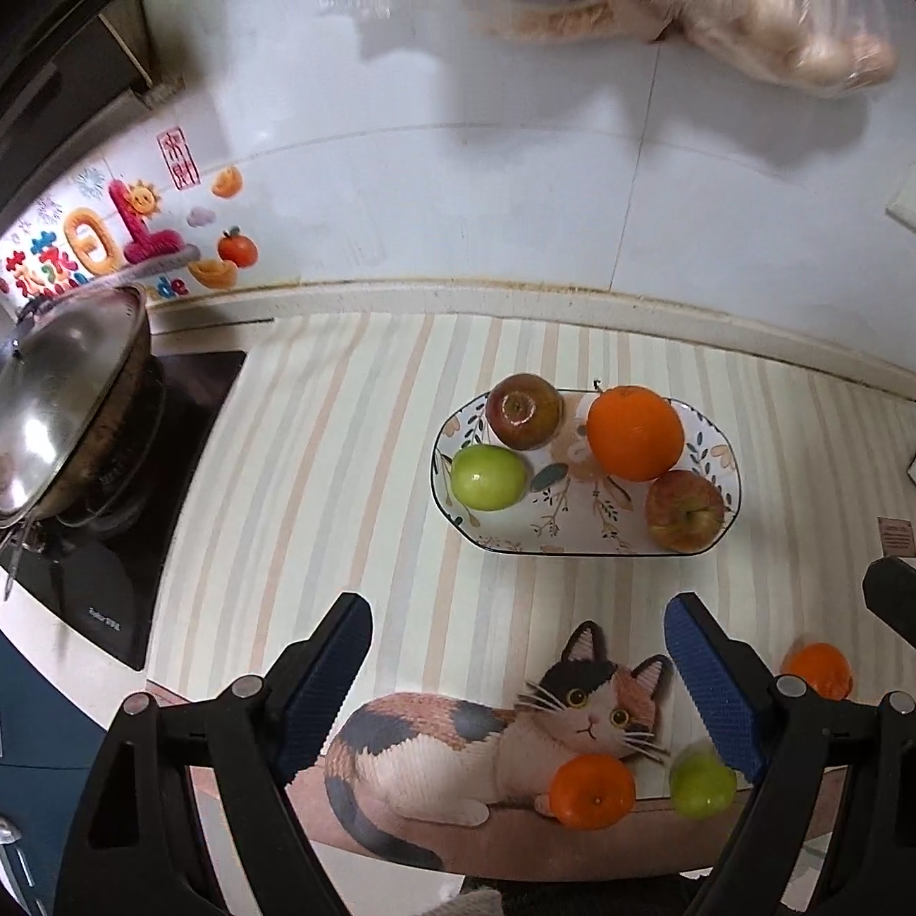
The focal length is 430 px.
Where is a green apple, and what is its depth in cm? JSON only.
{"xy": [487, 475], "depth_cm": 32.4}
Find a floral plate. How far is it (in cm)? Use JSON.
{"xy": [573, 510], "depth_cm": 36.7}
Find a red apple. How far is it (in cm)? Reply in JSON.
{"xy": [683, 504], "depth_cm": 30.4}
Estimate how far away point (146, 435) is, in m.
0.339
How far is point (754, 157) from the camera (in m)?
0.256
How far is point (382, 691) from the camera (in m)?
0.304
